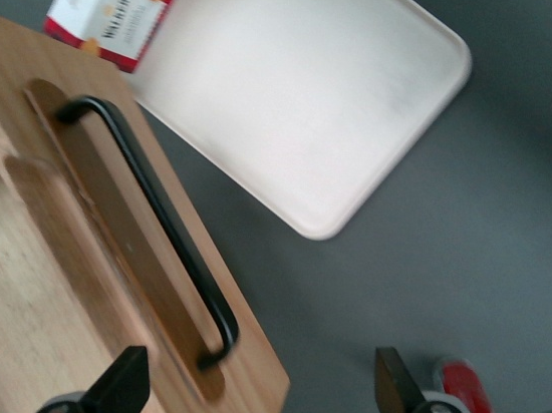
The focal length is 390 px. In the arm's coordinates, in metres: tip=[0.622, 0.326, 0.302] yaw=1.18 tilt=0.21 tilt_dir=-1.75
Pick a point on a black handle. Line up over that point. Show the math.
Black handle: at (79, 106)
Going straight down, the gripper lands at: (328, 220)
Offset right in the picture ≈ -0.105 m
Offset up in the picture ≈ 0.107 m
Picture right, in the arm's axes = (cos(yaw), sin(yaw)) = (cos(1.18), sin(1.18)) = (0.381, 0.925)
Picture up, in the arm's axes = (-sin(yaw), cos(yaw)) = (-0.925, 0.381)
Move = offset right · picture right + offset up · picture up = -0.105 · (0.381, 0.925) + 0.107 · (-0.925, 0.381) = (-0.139, -0.056) m
Goal = tip + move = (0.622, 0.326) + (-0.139, -0.056) = (0.483, 0.270) m
Length of the move = √((-0.139)² + (-0.056)²) = 0.150 m
Lined up before the move (within 0.02 m)? 0.150 ≥ 0.02, so no
